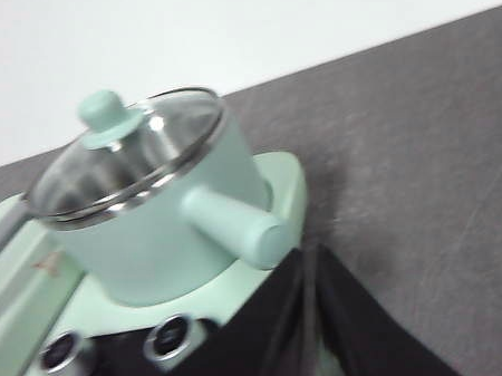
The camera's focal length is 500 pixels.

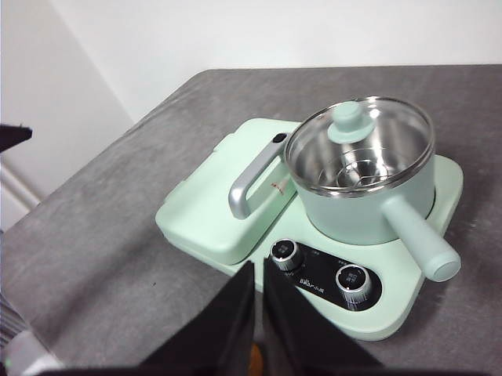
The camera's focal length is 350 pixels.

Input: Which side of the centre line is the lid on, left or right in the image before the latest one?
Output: left
